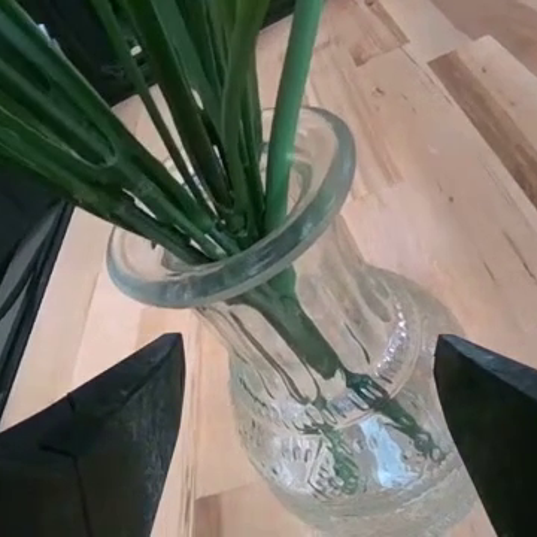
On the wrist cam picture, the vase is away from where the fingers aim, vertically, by 6.8 cm down.
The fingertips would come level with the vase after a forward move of 2.6 cm.
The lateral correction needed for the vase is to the right.
